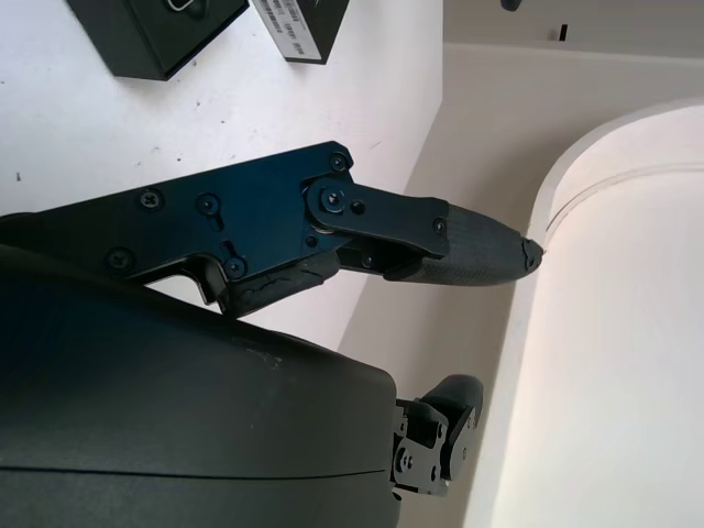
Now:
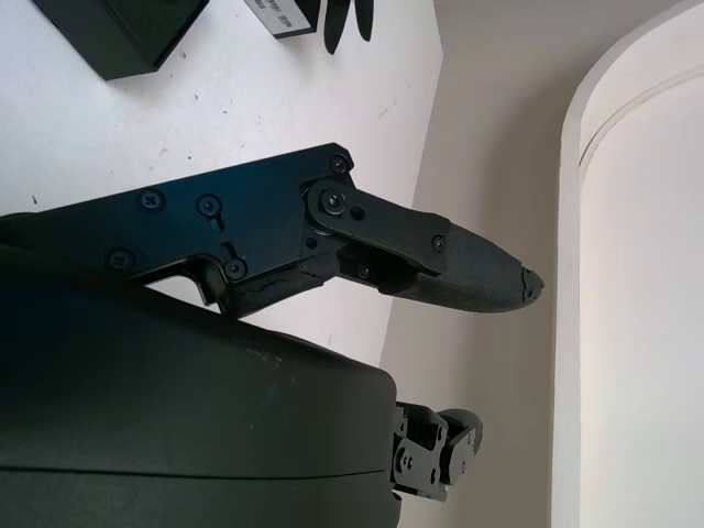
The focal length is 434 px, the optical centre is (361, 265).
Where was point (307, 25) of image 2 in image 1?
[318, 57]
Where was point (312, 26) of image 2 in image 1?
[323, 59]
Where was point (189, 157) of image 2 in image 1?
[179, 159]
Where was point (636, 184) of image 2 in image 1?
[594, 258]
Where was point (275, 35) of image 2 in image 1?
[286, 58]
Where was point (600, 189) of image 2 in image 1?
[561, 256]
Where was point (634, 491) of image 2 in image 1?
out of view
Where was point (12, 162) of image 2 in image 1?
[5, 137]
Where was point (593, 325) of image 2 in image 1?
[532, 382]
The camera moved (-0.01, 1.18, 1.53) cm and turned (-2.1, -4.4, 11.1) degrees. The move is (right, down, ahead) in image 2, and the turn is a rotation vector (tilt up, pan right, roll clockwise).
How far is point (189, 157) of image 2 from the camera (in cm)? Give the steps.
Same point in image 1: (179, 159)
Lens distortion: small
Corrected for the turn = (179, 159) rotated by (2.1, 4.4, -11.1) degrees = (198, 179)
Parallax in y = 179 − 157 = 22 px
Pixels from centre = 179 − 265 = -86 px
Depth = (focal length × move down − pixels from centre × move ahead) / parallax = (434 × 1.18 − (-86) × 1.53) / 22 = (512.12 − (-131.58)) / 22 = 643.7 / 22 = 29.3 cm
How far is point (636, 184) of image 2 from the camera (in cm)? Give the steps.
Same point in image 1: (594, 258)
Lens distortion: small
Corrected for the turn = (594, 258) rotated by (2.1, 4.4, -11.1) degrees = (632, 191)
Parallax in y = 191 − 184 = 7 px, too small to triangulate
Depth ≈ 76.6 cm
